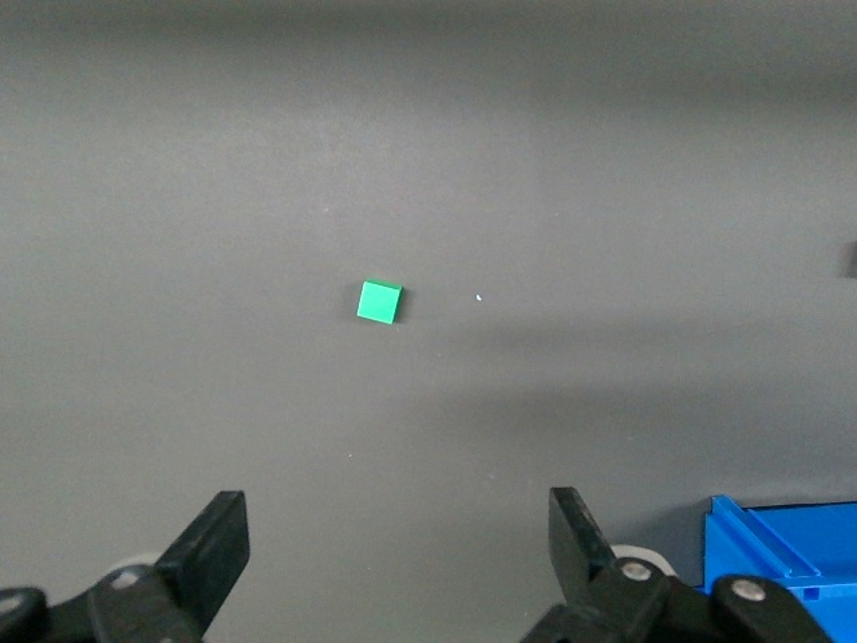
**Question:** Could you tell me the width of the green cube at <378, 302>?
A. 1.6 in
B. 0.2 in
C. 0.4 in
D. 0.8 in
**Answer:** A

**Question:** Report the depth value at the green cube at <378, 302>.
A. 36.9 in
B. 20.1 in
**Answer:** B

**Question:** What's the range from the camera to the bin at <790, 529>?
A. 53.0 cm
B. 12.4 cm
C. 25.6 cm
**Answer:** A

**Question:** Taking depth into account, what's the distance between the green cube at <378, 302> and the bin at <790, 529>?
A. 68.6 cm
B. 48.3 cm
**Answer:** B

